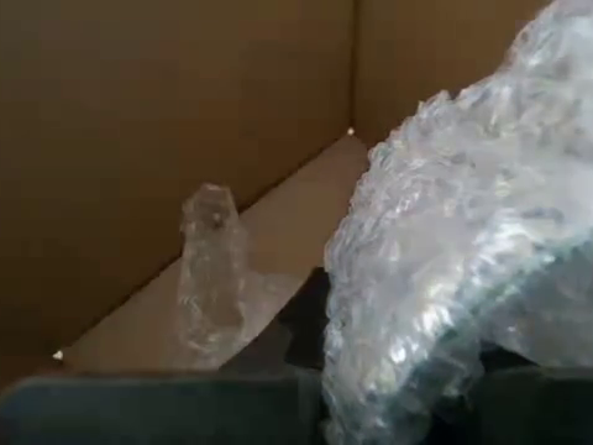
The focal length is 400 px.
the spot at x=194, y=83 observed depth (cm): 19.5
the spot at x=166, y=309 depth estimate (cm): 26.7
measured depth of the spot at x=376, y=114 (cm): 28.2
